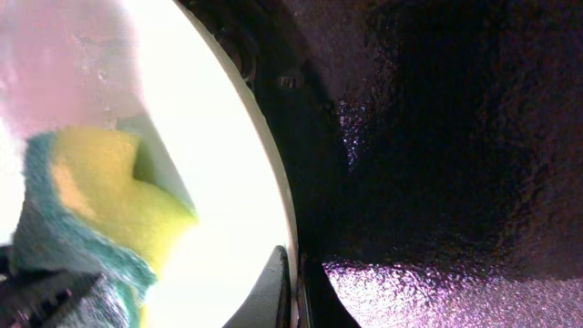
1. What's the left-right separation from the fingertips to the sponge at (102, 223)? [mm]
63 mm to the left to line up with the sponge at (102, 223).
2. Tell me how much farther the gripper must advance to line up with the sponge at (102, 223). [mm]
The sponge at (102, 223) is 10 mm ahead.
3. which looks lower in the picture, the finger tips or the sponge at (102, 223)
The finger tips are lower in the picture.
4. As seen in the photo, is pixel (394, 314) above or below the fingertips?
Pixel (394, 314) appears below the fingertips in the photo.
